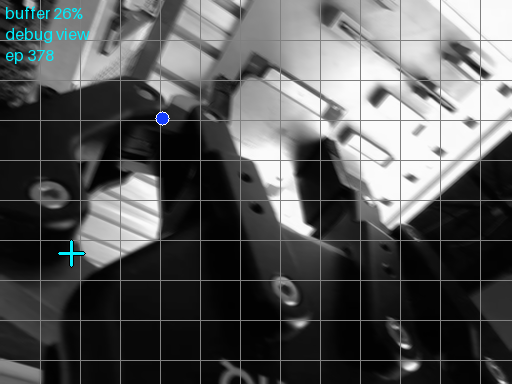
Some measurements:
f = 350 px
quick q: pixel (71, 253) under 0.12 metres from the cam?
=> yes
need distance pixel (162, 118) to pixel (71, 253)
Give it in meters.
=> My estimate is 0.055 metres.
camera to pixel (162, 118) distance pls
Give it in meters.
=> I'd say 0.109 metres.
